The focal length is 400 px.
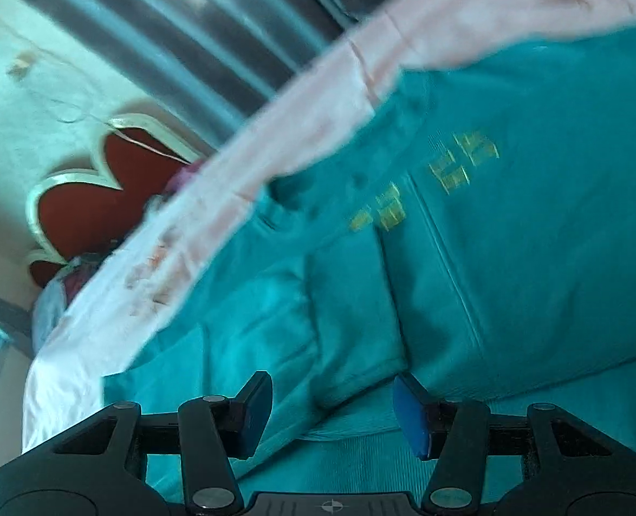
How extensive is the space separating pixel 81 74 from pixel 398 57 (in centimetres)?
160.6

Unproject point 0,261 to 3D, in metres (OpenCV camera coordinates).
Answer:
(-1.958, -0.016, 1.920)

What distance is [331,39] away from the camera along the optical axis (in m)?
1.34

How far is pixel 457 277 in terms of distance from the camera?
18.3 cm

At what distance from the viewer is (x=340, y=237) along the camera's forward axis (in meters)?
0.26

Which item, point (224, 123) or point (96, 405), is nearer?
point (96, 405)

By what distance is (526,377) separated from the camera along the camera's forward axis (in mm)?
136

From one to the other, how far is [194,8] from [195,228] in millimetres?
1225

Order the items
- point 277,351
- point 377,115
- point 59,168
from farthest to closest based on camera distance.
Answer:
1. point 59,168
2. point 377,115
3. point 277,351

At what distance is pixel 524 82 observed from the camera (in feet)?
0.71

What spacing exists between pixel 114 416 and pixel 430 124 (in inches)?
9.93

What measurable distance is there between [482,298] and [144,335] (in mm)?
369

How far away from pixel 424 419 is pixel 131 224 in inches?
78.25

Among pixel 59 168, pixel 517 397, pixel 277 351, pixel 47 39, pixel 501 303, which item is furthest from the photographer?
pixel 59 168

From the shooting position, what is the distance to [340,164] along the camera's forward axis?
31.4 centimetres

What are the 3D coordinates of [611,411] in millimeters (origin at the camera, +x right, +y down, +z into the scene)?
(101, 52, 104)

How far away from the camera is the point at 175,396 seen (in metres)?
0.30

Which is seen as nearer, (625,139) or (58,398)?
(625,139)

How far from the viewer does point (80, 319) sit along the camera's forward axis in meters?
0.62

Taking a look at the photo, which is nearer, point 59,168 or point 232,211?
point 232,211

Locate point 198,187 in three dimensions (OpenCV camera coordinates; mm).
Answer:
(-159, -94, 514)

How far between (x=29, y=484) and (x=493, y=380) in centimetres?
15.5

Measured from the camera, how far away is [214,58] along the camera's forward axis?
135.9cm
